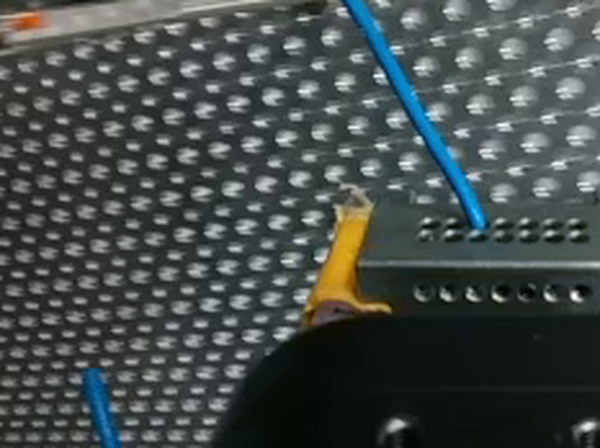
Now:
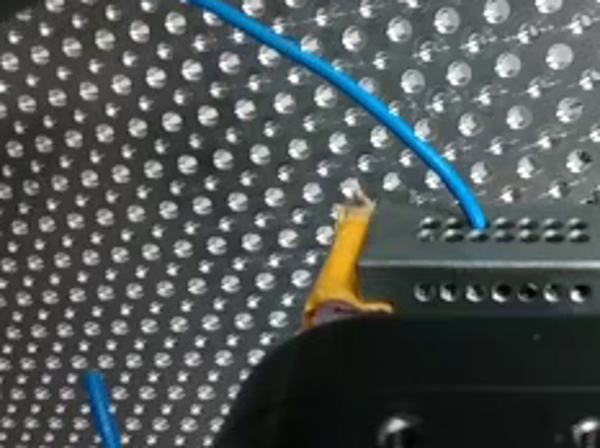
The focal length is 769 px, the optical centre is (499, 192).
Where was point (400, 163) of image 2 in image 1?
hidden
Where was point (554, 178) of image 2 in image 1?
hidden
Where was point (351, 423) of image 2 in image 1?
on the gripper
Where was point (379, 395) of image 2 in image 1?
on the gripper
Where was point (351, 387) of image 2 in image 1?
on the gripper
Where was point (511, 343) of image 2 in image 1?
on the gripper
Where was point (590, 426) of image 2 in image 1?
on the gripper
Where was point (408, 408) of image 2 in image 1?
on the gripper
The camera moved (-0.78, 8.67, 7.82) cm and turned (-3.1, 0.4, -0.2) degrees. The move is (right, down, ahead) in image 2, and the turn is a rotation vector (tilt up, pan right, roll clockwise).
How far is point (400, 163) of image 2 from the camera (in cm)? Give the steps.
Match in image 1: hidden, so can't triangulate
Estimated depth ≈ 31.5 cm
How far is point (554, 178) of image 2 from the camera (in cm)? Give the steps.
Match in image 1: hidden, so can't triangulate
Estimated depth ≈ 29.6 cm
